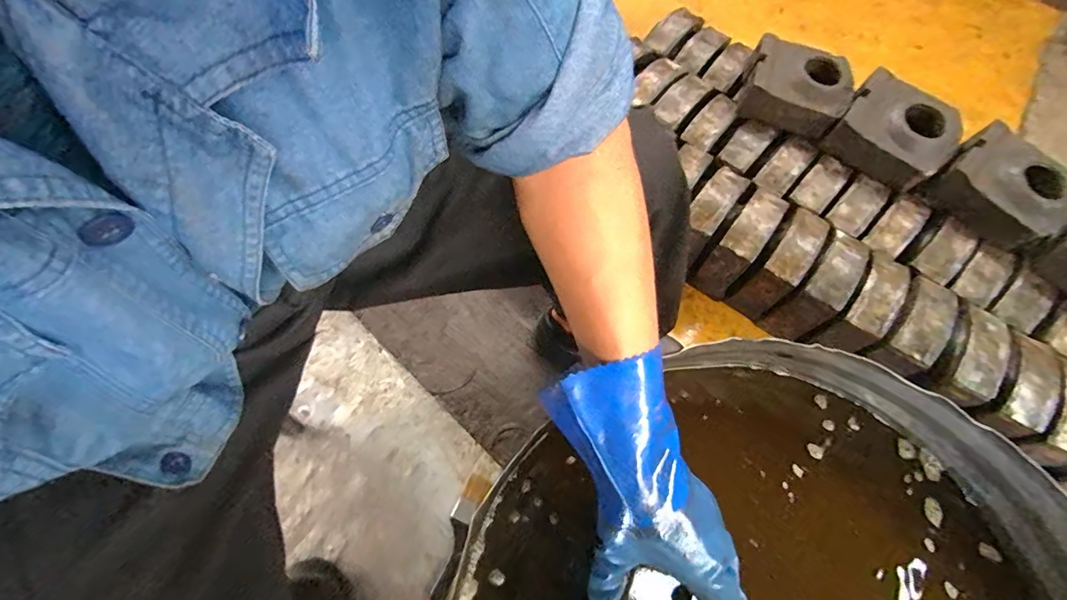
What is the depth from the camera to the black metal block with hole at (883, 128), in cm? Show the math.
Edges: (852, 101), (951, 158)
Physical span across the line of sight ≈ 21.5 cm
Span in pixels = √((951 − 852)² + (158 − 101)²) = 114 px
Focal length ≈ 460 px
Depth = focal length × physical span ÷ span in pixels = 460 × 21.5 ÷ 114 = 86.8 cm
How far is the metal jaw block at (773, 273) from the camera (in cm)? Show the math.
Edges: (819, 217), (743, 314)
Physical span across the line of sight ≈ 23.3 cm
Span in pixels = √((819 − 743)² + (314 − 217)²) = 123 px
Depth = focal length × physical span ÷ span in pixels = 460 × 23.3 ÷ 123 = 87.1 cm
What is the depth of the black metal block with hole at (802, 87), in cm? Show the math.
Edges: (746, 71), (850, 106)
Physical span across the line of sight ≈ 21.7 cm
Span in pixels = √((850 − 746)² + (106 − 71)²) = 110 px
Depth = focal length × physical span ÷ span in pixels = 460 × 21.7 ÷ 110 = 90.7 cm
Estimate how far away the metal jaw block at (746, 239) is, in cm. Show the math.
Edges: (776, 196), (705, 293)
Physical span across the line of sight ≈ 23.0 cm
Span in pixels = √((776 − 705)² + (293 − 196)²) = 120 px
Depth = focal length × physical span ÷ span in pixels = 460 × 23.0 ÷ 120 = 88.2 cm
